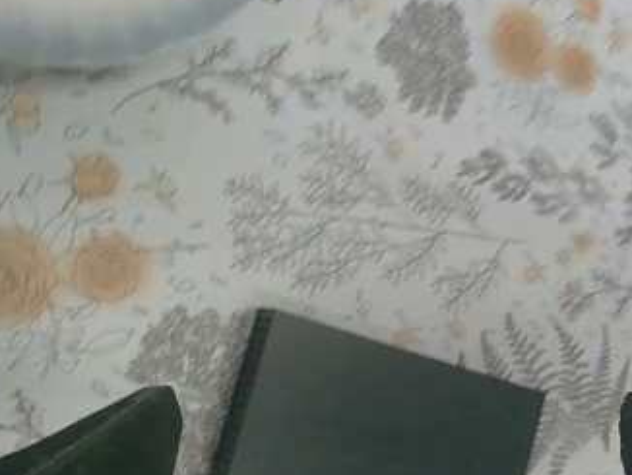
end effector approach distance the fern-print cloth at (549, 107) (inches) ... 11.4
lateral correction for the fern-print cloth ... right
